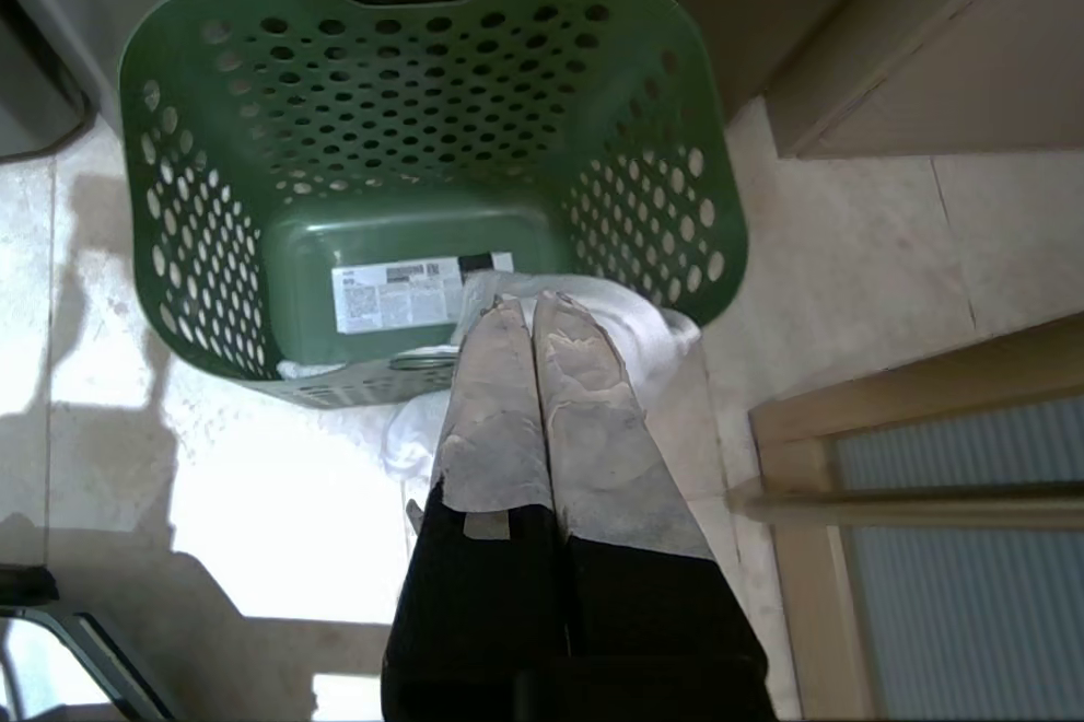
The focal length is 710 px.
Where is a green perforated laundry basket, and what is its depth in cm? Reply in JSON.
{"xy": [353, 134], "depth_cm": 62.5}
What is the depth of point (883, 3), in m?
0.62
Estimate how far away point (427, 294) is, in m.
0.73
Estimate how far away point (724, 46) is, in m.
0.62
